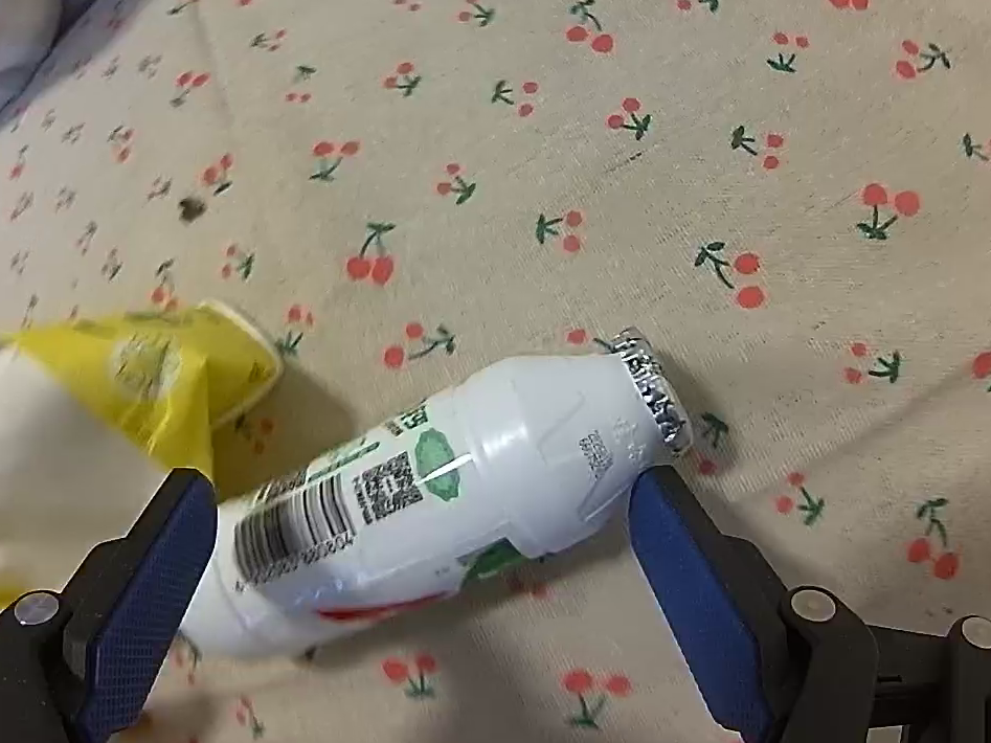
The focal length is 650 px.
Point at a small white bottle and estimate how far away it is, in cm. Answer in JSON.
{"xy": [511, 466], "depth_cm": 11.0}
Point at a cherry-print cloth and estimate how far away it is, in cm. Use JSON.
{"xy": [720, 17], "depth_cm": 14.8}
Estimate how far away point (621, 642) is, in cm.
12.2
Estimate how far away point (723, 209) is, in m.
0.138
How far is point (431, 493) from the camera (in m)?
0.114
